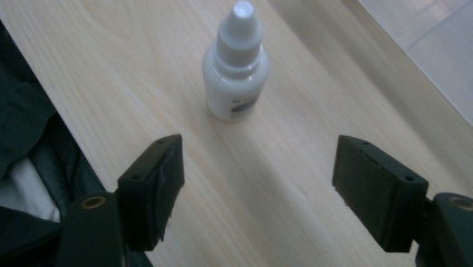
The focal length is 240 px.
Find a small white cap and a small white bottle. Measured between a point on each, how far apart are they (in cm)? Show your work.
Small white cap: pixel (240, 31), depth ≈ 8.6 cm
Small white bottle: pixel (235, 63), depth ≈ 9.8 cm
Offset in the image plane ≈ 0.8 cm
Depth offset = 9.8 - 8.6 = 1.2 cm
Total distance = sqrt(offset in the image plane^2 + depth offset^2) = sqrt(0.8^2 + 1.2^2) = 1.4 cm
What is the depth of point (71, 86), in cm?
15.2
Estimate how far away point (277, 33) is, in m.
0.168
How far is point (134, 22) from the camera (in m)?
0.163
